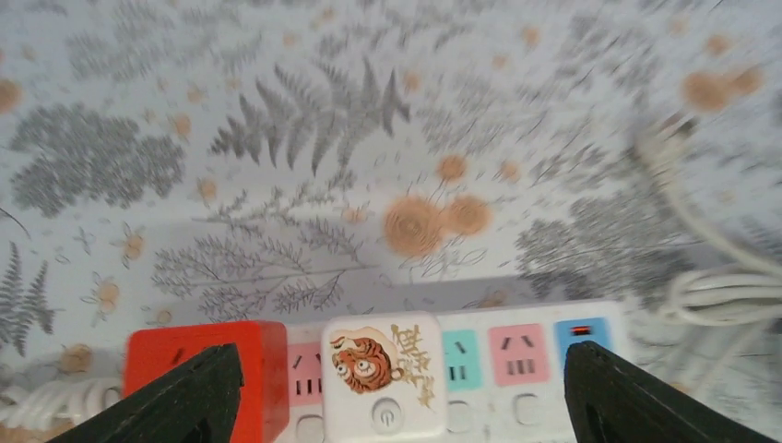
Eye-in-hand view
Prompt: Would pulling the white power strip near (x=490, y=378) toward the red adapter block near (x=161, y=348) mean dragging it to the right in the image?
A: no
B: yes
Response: A: no

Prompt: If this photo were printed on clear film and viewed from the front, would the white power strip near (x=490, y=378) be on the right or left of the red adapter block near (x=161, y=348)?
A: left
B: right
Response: B: right

